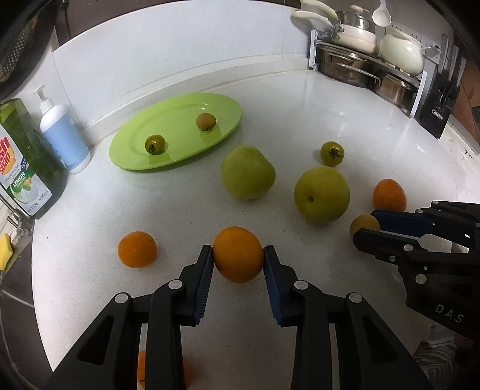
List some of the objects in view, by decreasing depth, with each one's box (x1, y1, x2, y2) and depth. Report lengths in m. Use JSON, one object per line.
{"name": "stainless steel pot", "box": [318, 47, 381, 88], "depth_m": 0.352}
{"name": "green oval plate", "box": [109, 93, 242, 170], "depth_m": 0.288}
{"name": "small green tomato", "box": [145, 135, 166, 155], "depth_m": 0.213}
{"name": "small green tomato", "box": [320, 141, 344, 167], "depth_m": 0.185}
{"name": "green apple", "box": [221, 145, 276, 200], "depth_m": 0.149}
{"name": "green apple", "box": [294, 166, 350, 224], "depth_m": 0.130}

